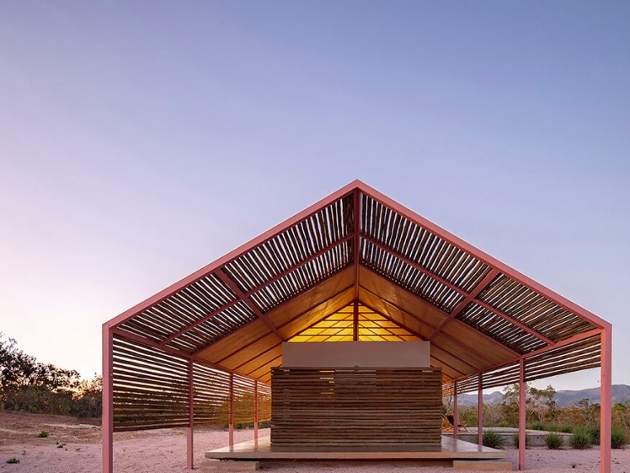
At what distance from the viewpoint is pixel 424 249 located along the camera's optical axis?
1040 centimetres

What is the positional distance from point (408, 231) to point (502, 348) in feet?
11.5

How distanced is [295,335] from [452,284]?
6.36 metres

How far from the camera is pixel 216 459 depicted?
13.2 m

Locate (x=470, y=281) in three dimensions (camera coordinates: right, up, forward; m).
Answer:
(2.43, -0.70, 10.38)

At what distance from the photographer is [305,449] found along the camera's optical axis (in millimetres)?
13462

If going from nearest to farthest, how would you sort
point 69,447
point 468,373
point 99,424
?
point 468,373 < point 69,447 < point 99,424

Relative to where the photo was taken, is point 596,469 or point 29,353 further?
point 29,353

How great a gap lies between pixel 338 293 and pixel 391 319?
7.25ft

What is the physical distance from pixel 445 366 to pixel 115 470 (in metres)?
8.62

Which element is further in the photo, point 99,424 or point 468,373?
point 99,424

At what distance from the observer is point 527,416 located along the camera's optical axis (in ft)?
100

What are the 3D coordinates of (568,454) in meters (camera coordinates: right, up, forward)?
(6.28, -5.38, 16.22)

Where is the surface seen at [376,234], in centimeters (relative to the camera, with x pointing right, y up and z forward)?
(101, 3, 1086)

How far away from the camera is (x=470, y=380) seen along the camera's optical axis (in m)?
17.4

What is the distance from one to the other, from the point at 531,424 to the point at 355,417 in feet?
42.6

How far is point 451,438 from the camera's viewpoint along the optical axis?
1787 cm

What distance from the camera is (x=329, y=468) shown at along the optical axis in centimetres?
1276

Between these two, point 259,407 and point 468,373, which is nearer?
point 468,373

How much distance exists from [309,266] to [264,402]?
38.5 feet

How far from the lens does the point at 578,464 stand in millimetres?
13678

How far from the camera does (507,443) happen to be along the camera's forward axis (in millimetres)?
18602

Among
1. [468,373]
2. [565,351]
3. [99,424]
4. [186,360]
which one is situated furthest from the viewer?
[99,424]
